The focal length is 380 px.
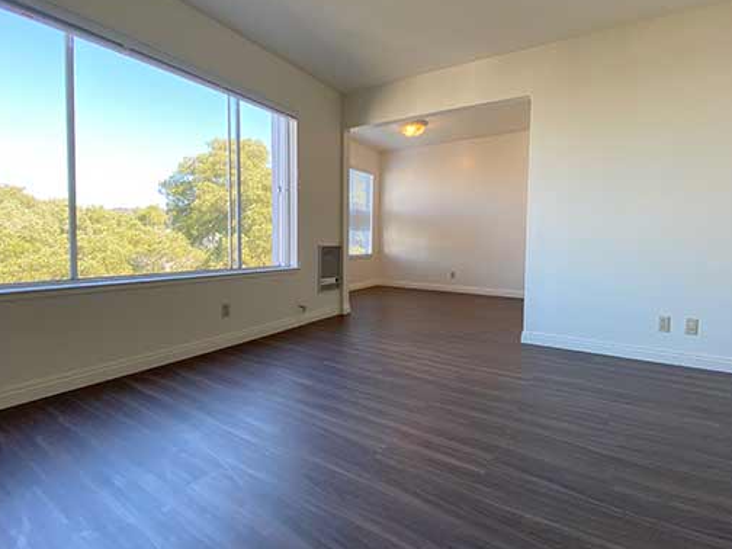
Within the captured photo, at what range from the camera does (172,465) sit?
1.64 meters

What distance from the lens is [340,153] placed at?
4.86m

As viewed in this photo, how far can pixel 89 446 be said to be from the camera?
5.74 feet

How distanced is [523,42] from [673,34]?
42.4 inches

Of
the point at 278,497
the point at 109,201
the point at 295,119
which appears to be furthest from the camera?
the point at 295,119

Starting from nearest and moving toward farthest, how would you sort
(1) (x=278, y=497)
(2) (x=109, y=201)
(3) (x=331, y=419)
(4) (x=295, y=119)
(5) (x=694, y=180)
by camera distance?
(1) (x=278, y=497), (3) (x=331, y=419), (2) (x=109, y=201), (5) (x=694, y=180), (4) (x=295, y=119)

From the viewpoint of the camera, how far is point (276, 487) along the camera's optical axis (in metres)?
1.54

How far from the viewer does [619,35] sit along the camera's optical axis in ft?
10.9

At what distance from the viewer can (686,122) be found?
10.5 ft

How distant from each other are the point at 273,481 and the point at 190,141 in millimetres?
2823

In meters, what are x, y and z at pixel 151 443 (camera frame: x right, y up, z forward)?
(-1.05, -0.82, 1.80)

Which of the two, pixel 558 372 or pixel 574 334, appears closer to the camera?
pixel 558 372

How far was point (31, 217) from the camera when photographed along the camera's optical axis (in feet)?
7.27

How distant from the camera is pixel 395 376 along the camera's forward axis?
285 cm

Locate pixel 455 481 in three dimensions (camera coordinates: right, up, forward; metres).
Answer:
(0.36, -0.85, 1.64)

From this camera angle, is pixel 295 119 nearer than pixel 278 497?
No

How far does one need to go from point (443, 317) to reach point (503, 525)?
12.0 feet

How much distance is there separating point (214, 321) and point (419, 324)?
2.32m

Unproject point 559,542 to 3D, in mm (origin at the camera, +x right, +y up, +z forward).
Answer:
(627, -877, 1351)

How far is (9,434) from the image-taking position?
181 cm

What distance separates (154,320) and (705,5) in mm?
4840

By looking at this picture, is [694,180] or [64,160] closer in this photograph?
[64,160]

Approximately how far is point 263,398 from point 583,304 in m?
2.91
